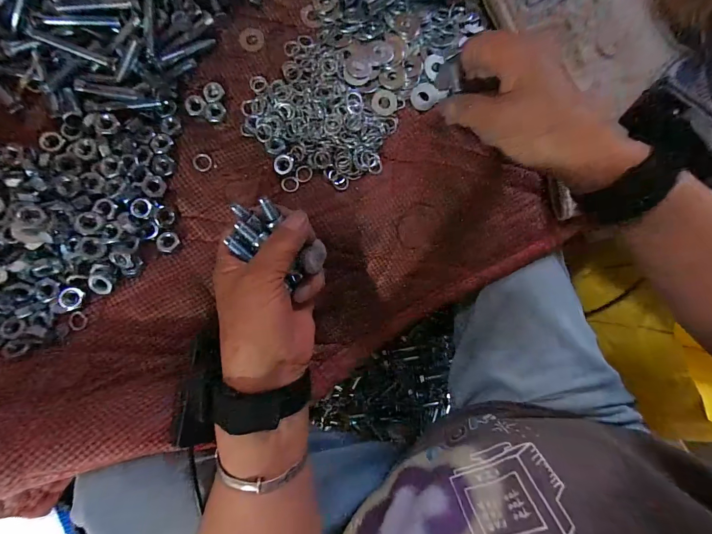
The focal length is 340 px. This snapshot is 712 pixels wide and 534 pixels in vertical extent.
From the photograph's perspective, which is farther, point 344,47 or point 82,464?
point 344,47

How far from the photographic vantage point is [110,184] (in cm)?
25.1

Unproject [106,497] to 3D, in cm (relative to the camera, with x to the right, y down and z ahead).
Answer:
(-16.0, 14.8, 21.7)

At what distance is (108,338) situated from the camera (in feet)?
0.800

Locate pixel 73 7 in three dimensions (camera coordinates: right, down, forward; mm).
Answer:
(-214, -197, 256)

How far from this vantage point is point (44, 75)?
263mm

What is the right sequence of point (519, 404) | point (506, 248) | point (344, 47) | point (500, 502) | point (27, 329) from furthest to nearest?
point (519, 404) → point (506, 248) → point (344, 47) → point (27, 329) → point (500, 502)

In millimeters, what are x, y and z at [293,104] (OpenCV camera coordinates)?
(-51, -132, 274)

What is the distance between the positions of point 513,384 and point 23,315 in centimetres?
44.0

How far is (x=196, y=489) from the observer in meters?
0.234

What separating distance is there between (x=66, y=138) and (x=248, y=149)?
0.453 ft

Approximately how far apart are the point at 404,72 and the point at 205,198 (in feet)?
0.645

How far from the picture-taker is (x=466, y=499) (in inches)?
8.81

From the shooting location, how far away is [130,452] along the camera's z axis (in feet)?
0.716

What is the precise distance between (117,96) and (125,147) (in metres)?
0.041

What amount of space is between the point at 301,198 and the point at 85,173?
15.7 cm

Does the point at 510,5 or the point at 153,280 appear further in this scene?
the point at 510,5

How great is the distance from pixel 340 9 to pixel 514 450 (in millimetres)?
379

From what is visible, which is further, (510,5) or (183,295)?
(510,5)

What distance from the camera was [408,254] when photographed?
304 millimetres

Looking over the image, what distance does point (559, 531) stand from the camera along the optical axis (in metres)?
0.186

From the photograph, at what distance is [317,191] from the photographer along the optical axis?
0.277m

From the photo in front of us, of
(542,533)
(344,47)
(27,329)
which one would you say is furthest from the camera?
(344,47)
